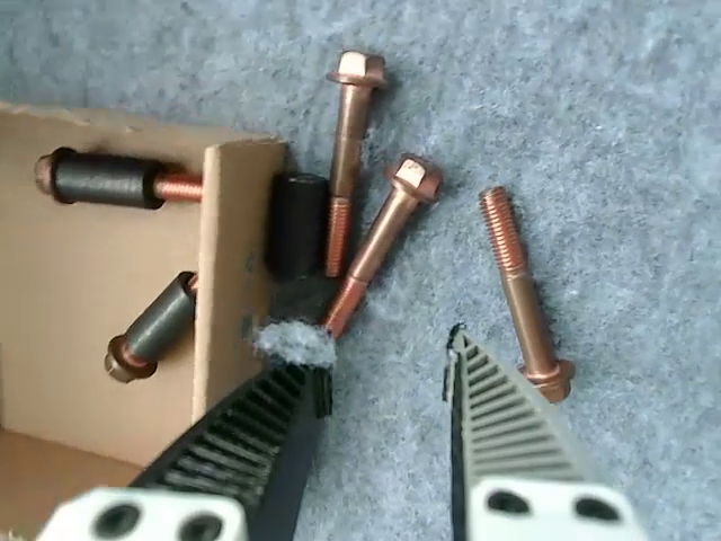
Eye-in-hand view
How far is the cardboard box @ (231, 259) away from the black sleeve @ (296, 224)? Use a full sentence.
A string stretched from the cardboard box @ (231, 259) to the black sleeve @ (296, 224) would measure 3 cm.
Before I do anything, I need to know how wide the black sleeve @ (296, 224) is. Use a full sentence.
The width across the black sleeve @ (296, 224) works out to 2 cm.
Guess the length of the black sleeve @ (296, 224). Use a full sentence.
The longest measurement of the black sleeve @ (296, 224) is around 4 cm.
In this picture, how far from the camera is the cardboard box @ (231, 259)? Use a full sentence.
The cardboard box @ (231, 259) lies at roughly 15 cm from the camera.
